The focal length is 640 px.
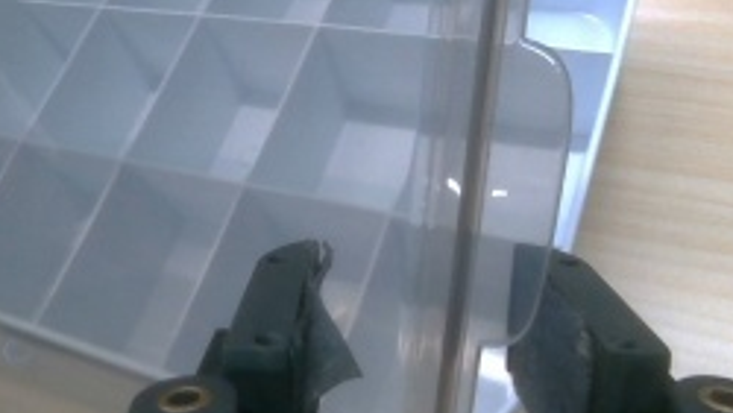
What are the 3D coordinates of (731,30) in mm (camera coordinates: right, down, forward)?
(161, -77, 288)

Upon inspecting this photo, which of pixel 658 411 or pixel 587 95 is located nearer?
pixel 658 411

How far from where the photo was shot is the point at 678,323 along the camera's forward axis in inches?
9.43

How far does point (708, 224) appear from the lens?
0.253 metres

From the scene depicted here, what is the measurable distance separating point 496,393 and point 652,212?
0.102 m

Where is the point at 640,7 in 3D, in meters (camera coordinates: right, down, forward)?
(0.128, -0.093, 0.305)

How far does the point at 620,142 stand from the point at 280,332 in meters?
0.239

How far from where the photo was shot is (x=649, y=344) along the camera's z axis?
7.3 centimetres

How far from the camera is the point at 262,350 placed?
73 mm

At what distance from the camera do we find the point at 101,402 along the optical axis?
28.6 centimetres

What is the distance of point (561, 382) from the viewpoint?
0.267 ft

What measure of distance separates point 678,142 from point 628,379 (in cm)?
22.9

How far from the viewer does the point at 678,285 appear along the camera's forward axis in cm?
24.6

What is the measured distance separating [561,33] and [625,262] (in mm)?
117

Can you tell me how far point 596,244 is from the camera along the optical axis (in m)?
0.261

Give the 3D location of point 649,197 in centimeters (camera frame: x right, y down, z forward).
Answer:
(11.6, -0.3, 26.4)

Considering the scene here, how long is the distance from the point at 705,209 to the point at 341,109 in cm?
15.6

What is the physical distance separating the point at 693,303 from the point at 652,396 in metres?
0.193

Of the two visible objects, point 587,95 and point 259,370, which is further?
point 587,95

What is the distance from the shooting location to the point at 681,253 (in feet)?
0.822
